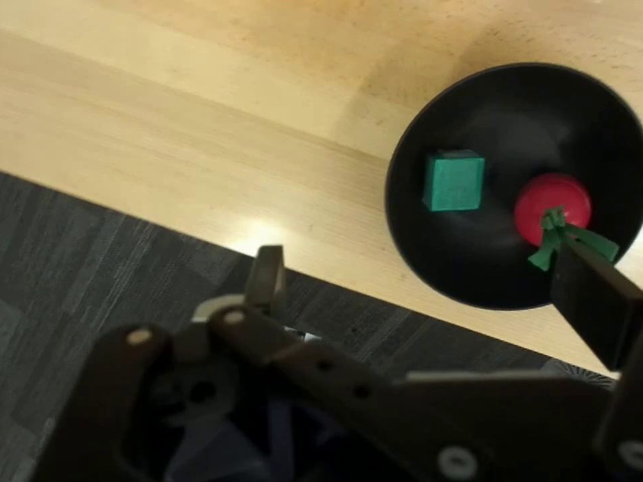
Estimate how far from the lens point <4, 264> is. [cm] 168.6 cm
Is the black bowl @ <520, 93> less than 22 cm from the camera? no
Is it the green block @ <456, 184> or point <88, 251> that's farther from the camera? point <88, 251>
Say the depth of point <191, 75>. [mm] 404 mm
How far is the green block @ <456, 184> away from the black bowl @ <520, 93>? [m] 0.077 m
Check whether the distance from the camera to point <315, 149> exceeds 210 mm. yes
